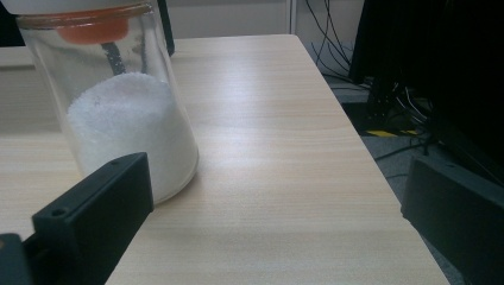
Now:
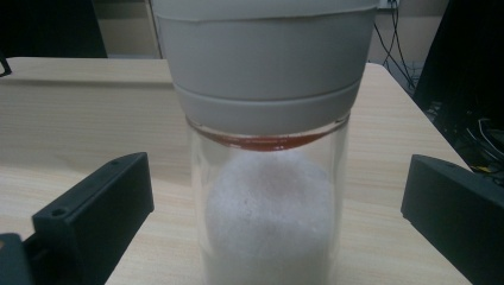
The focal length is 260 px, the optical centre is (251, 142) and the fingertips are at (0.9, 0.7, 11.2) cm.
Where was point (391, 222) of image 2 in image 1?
[287, 138]
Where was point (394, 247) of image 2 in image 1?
[286, 152]
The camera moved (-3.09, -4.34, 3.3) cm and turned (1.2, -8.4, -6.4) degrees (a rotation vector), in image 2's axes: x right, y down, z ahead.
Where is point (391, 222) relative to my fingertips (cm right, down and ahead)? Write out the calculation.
In image 1: (287, 138)
Lens distortion: small
Corrected for the turn = (287, 138) rotated by (-1.2, 8.4, 6.4) degrees = (327, 150)
Disparity in y = 150 - 222 = -72 px
Pixels from centre = 150 - 142 = 8 px
Depth = (focal length × move down - pixels from centre × move ahead) / disparity = (260 × (-4.34) - 8 × 3.3) / (-72) = (-1128.4 - 26.4) / (-72) = -1154.8 / (-72) = 16.0 cm
Right of the camera = (x - centre x) × depth / focal length = (391 - 251) × 16.0 / 260 = 8.6 cm
Down from the camera = (y - centre y) × depth / focal length = (222 - 142) × 16.0 / 260 = 4.9 cm
From the fingertips = (right, down, depth) - fingertips = (8.6, 4.9, 16.0) - (0.9, 0.7, 11.2) = (7.7, 4.2, 4.8) cm
Is that point where the fingertips would close? no
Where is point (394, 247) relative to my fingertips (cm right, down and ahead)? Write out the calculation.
In image 1: (286, 152)
Lens distortion: small
Corrected for the turn = (286, 152) rotated by (-1.2, 8.4, 6.4) degrees = (324, 164)
Disparity in y = 164 - 247 = -83 px
Pixels from centre = 164 - 142 = 22 px
Depth = (focal length × move down - pixels from centre × move ahead) / disparity = (260 × (-4.34) - 22 × 3.3) / (-83) = (-1128.4 - 72.6) / (-83) = -1201 / (-83) = 14.5 cm
Right of the camera = (x - centre x) × depth / focal length = (394 - 251) × 14.5 / 260 = 8.0 cm
Down from the camera = (y - centre y) × depth / focal length = (247 - 142) × 14.5 / 260 = 5.9 cm
From the fingertips = (right, down, depth) - fingertips = (8.0, 5.9, 14.5) - (0.9, 0.7, 11.2) = (7.1, 5.2, 3.3) cm
Is that point where the fingertips would close? no
